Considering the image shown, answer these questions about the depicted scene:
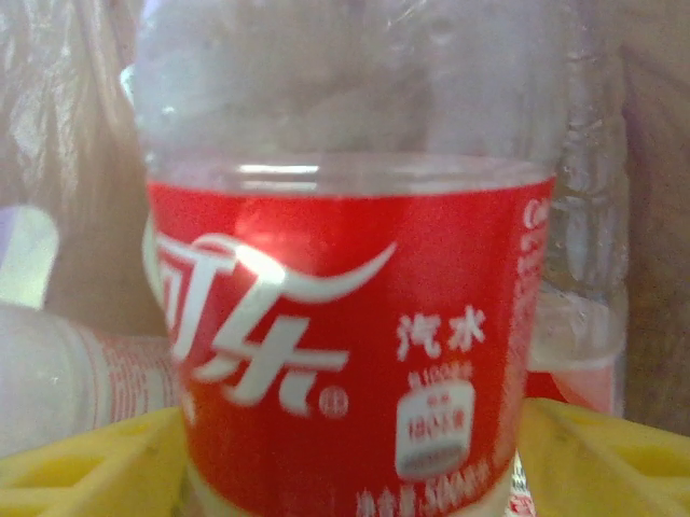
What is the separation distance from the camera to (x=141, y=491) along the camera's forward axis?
74 mm

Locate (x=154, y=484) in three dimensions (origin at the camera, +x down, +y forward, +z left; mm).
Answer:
(43, 79, 37)

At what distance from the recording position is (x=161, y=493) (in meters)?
0.081

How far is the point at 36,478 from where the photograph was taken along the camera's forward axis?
6.9 cm

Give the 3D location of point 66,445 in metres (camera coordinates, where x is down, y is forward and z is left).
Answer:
(0.033, 0.073, 0.049)

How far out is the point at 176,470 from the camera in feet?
0.286

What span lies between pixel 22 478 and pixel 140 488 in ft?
0.058

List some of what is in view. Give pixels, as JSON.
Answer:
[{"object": "red-labelled cola bottle", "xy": [345, 357]}]

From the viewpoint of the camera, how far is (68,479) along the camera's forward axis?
7.1cm

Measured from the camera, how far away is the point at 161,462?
81 mm

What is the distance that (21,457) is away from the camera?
0.227ft

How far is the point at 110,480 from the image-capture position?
0.065 metres
